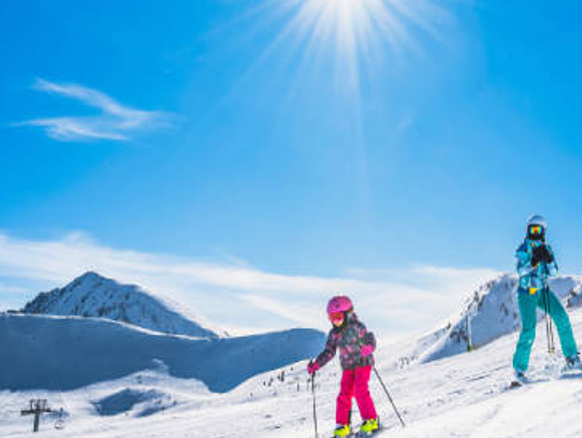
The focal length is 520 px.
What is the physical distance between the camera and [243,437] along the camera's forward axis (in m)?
8.44

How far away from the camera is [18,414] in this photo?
53013 mm

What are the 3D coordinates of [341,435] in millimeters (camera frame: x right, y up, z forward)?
(637, -2394, 6267)

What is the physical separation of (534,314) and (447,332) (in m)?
71.7

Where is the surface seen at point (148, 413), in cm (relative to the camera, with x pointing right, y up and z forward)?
(-1283, -1783, 5466)

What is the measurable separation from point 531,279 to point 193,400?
57.7 meters

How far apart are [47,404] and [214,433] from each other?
55.9m

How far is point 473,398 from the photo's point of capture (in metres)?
7.09

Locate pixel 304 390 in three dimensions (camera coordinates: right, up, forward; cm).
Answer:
(68, -588, 1945)

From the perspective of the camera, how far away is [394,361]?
4413cm

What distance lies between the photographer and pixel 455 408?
6.69 metres

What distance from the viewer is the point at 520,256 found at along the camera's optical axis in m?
7.63

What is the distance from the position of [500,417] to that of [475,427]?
0.31m

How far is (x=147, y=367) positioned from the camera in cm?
7551

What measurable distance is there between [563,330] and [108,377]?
2820 inches

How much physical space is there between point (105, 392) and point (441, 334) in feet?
139

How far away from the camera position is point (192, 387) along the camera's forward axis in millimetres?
72814

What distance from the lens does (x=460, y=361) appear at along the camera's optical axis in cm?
1399
